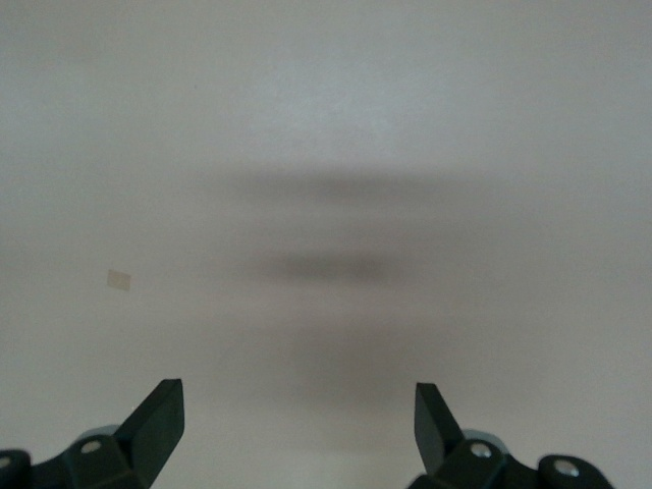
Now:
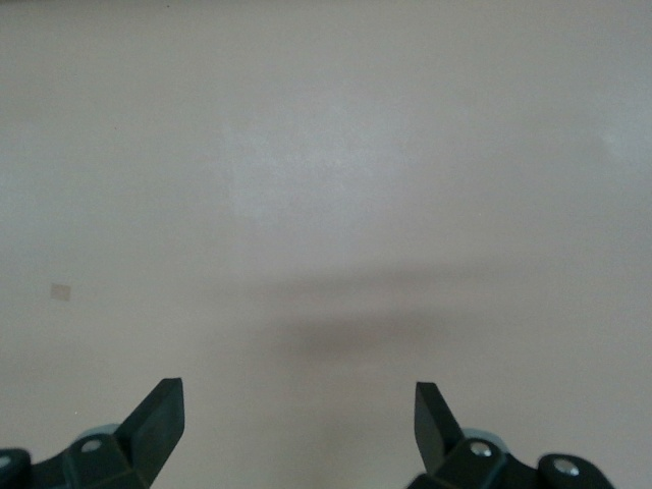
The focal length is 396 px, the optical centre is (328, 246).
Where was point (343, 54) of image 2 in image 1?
[508, 19]
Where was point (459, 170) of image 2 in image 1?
[624, 190]
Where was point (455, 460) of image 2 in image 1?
on the gripper
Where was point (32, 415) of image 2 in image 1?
[86, 405]
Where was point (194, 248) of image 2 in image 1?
[281, 248]
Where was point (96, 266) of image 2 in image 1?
[162, 256]
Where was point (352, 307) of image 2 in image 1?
[460, 333]
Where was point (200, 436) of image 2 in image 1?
[268, 446]
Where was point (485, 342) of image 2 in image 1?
[603, 387]
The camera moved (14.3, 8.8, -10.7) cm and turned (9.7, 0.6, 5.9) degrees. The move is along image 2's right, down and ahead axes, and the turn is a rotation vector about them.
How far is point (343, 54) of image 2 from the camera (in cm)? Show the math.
In image 1: (508, 19)
Lens distortion: small
With the camera's turn undone = (508, 19) rotated by (-9.7, -0.6, -5.9) degrees = (470, 86)
Shift in x = 470 - 343 = 127 px
Pixels from centre = 470 - 328 = 142 px
Depth = (focal length · move right - pixels from centre · move ahead) / shift = (396 · 14.3 - 142 · (-10.7)) / 127 = (5662.8 - (-1519.4)) / 127 = 7182.2 / 127 = 56.6 cm
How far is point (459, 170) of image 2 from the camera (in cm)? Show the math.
In image 1: (624, 190)
Lens distortion: small
With the camera's turn undone = (624, 190) rotated by (-9.7, -0.6, -5.9) degrees = (609, 228)
Shift in x = 609 - 459 = 150 px
Pixels from centre = 609 - 328 = 281 px
Depth = (focal length · move right - pixels from centre · move ahead) / shift = (396 · 14.3 - 281 · (-10.7)) / 150 = (5662.8 - (-3006.7)) / 150 = 8669.5 / 150 = 57.8 cm
